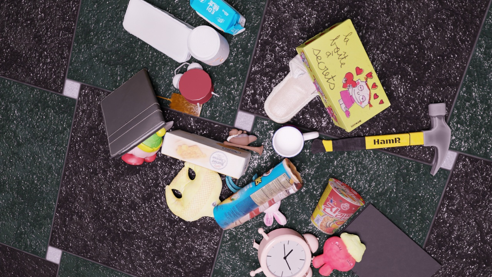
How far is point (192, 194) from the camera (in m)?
0.90
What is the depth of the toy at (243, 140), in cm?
90.7
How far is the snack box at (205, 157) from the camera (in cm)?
89.4
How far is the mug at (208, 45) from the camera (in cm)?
86.5
